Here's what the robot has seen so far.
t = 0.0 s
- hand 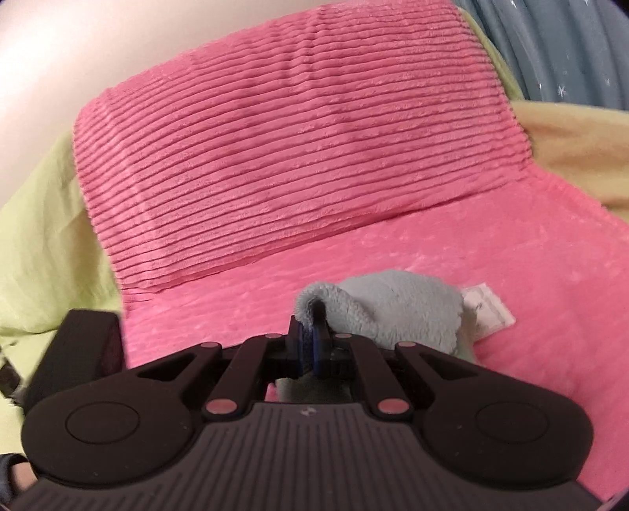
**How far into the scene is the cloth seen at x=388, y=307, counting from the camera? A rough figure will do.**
About 13 cm

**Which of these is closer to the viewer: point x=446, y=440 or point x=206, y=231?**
Point x=446, y=440

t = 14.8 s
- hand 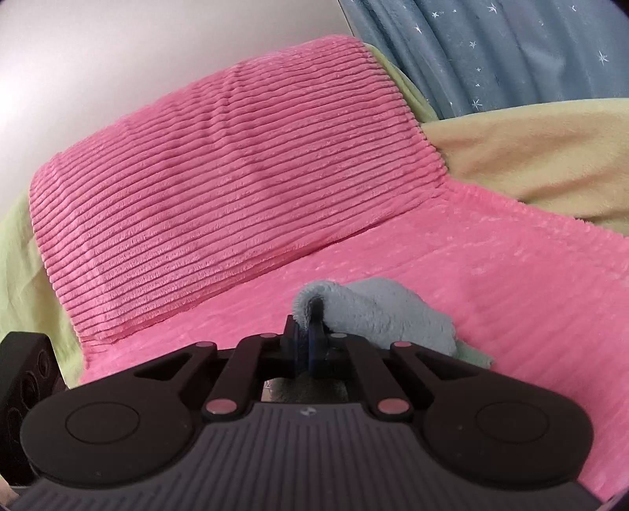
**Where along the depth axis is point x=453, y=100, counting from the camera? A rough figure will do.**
About 53 cm

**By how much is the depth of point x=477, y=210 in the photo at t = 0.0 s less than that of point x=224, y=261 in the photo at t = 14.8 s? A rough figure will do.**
9 cm

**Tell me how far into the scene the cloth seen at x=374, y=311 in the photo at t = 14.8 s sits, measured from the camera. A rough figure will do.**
About 13 cm

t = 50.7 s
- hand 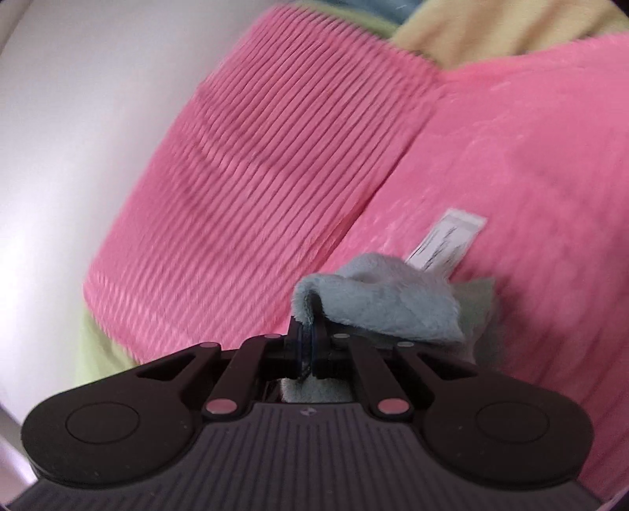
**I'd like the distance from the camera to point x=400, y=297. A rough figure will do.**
About 12 cm

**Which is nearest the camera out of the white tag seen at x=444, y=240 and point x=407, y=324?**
Point x=407, y=324

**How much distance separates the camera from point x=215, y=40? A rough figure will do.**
About 63 cm

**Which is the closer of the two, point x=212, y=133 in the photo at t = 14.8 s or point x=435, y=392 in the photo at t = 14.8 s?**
Point x=435, y=392 in the photo at t = 14.8 s

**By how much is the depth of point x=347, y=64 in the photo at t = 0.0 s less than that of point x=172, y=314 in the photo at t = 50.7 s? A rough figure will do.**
10 cm

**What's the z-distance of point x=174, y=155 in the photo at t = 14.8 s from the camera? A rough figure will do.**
About 46 cm

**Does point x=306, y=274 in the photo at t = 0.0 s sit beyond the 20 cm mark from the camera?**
Yes

